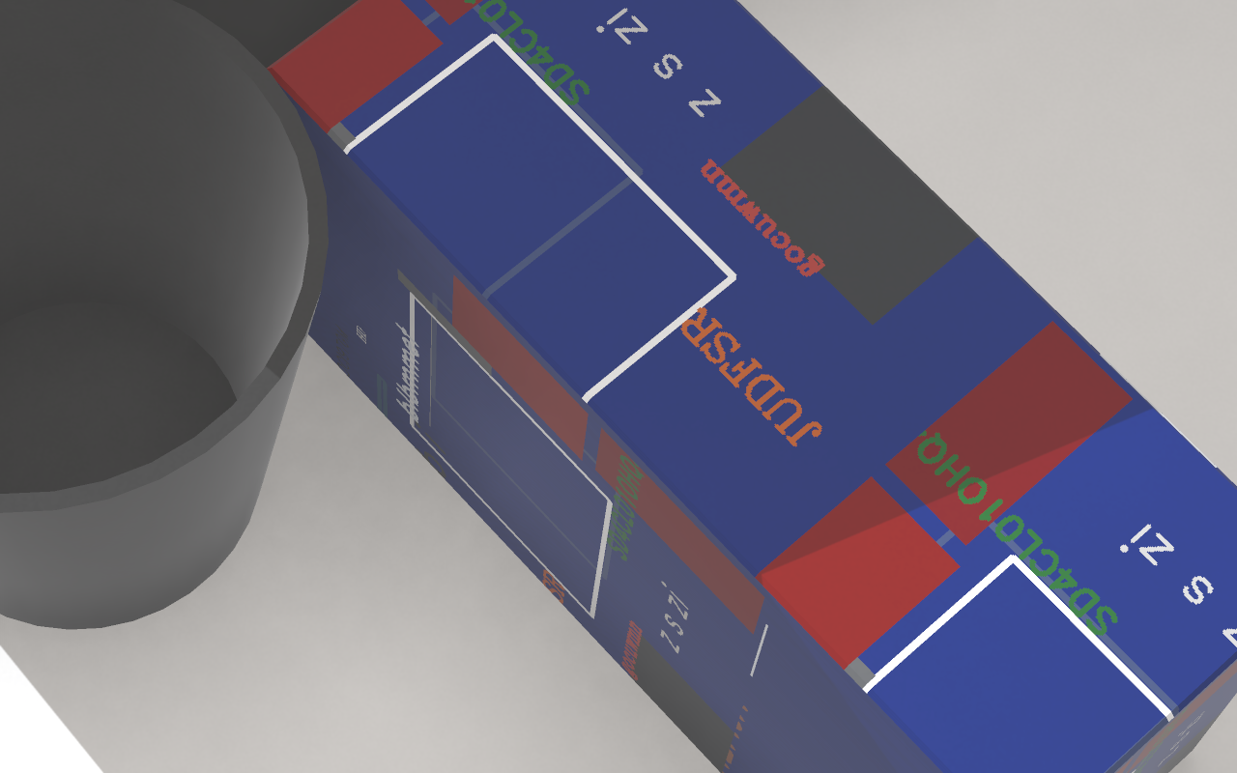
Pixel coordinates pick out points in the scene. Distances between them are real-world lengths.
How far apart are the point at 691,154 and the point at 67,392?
0.450 ft

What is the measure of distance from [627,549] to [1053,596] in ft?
0.245

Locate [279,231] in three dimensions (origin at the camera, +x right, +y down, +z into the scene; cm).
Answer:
(-5.5, -2.5, 51.9)

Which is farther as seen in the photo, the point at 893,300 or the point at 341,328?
the point at 341,328

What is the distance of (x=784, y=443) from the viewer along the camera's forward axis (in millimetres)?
484

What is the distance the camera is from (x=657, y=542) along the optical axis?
1.649 ft

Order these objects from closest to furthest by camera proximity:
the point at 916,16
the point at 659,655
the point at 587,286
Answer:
the point at 587,286
the point at 659,655
the point at 916,16

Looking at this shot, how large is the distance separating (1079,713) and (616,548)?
0.288 ft

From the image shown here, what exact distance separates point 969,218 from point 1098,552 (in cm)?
13.7

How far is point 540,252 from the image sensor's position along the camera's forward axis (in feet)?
1.622

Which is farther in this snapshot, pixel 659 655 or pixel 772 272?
pixel 659 655

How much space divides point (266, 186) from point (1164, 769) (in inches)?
7.11

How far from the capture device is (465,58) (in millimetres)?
507

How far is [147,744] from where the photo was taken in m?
0.555

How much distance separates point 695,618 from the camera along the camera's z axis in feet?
1.683

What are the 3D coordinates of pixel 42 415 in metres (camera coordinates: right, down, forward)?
(-0.103, 0.005, 0.574)

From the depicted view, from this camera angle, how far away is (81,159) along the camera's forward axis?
1.791 ft

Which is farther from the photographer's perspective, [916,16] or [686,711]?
[916,16]

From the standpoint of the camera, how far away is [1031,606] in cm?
47.7

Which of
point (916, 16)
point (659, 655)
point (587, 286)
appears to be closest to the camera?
point (587, 286)

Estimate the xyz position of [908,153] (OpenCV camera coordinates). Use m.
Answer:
(0.055, -0.044, 0.610)

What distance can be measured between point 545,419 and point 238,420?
5.3 centimetres

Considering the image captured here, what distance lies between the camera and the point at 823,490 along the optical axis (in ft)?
1.581
